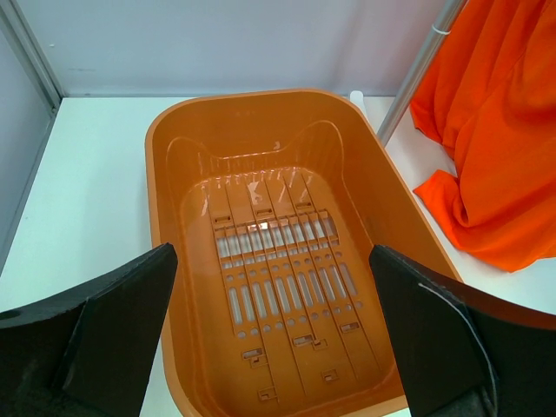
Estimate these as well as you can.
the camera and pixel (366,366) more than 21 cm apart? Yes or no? Yes
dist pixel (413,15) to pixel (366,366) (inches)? 24.1 in
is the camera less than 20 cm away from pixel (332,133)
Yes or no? No
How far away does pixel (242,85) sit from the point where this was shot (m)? 0.705 m
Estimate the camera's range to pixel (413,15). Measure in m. 0.625 m
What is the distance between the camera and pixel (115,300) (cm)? 9.4 cm
